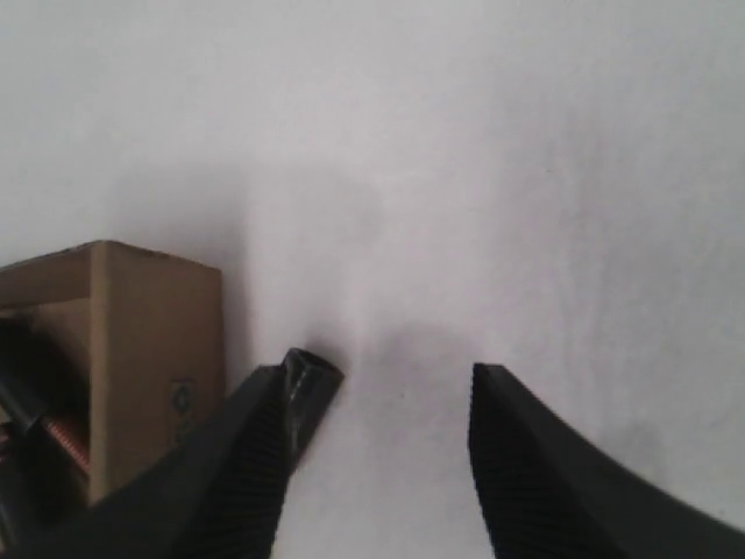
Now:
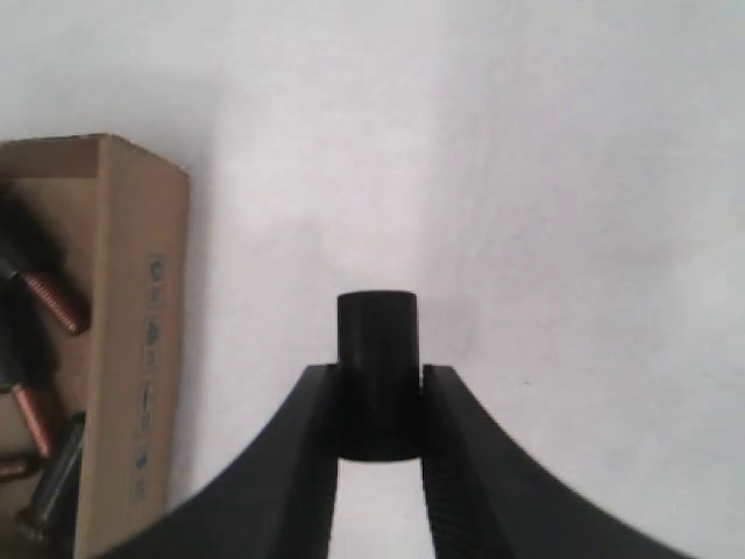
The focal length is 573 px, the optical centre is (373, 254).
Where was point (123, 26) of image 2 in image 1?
[140, 123]
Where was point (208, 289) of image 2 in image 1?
hidden
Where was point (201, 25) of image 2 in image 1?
[220, 106]
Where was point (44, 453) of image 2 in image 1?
out of view
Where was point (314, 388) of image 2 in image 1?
on the gripper
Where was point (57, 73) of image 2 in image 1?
[76, 185]
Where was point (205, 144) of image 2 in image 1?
[234, 238]
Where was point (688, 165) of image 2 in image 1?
out of view
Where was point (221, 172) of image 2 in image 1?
[255, 268]
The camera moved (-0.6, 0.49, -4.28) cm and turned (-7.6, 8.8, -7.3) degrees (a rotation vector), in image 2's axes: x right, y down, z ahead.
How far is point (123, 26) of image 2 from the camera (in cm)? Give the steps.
Same point in image 1: (140, 123)
Lens distortion: small
With the camera's turn undone = (140, 123) rotated by (7.6, -8.8, 7.3) degrees = (43, -13)
Disparity in x = 43 − 123 = -80 px
Pixels from centre = 43 − 373 = -330 px
Depth = (focal length × move right − pixels from centre × move ahead) / disparity = (573 × (-0.6) − (-330) × (-4.28)) / (-80) = (-343.8 − 1412.4) / (-80) = -1756.2 / (-80) = 22.0 cm
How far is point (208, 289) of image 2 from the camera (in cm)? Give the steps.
Same point in image 1: hidden, so can't triangulate
Depth by eye ≈ 20.6 cm
